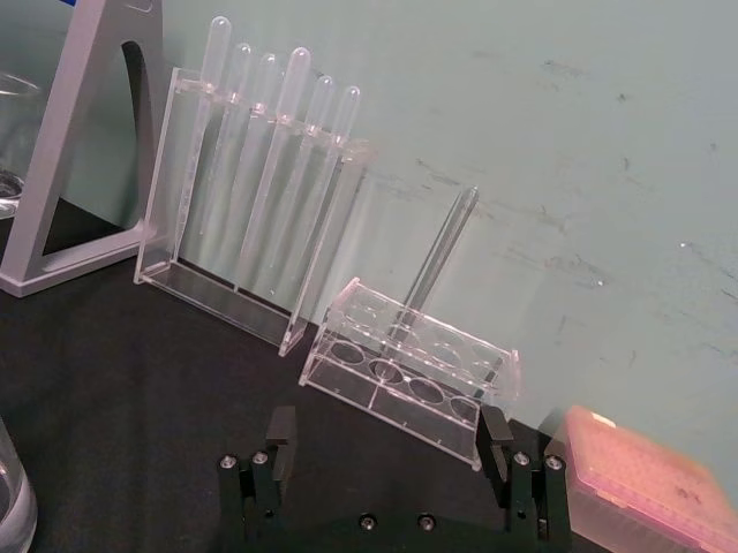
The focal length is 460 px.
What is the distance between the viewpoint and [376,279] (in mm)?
421

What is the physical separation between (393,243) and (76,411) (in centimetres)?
26.5

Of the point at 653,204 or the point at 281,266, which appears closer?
the point at 653,204

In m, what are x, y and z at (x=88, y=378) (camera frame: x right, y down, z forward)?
(-0.179, 0.066, 0.291)

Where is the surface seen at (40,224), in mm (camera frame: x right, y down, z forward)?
(-235, -38, 325)

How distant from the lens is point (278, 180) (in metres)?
0.416

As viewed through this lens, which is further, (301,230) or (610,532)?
(301,230)

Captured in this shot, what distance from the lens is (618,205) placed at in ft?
1.135

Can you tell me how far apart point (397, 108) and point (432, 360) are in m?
0.219

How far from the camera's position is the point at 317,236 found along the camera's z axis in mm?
424

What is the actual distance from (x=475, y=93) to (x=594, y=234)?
145 millimetres

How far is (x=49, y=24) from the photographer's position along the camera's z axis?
440 mm

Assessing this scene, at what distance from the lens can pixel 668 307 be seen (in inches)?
14.08

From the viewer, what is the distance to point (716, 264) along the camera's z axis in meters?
0.339

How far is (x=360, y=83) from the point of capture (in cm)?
37.3

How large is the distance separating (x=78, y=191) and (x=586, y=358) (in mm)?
533

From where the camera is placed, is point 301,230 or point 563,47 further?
point 301,230
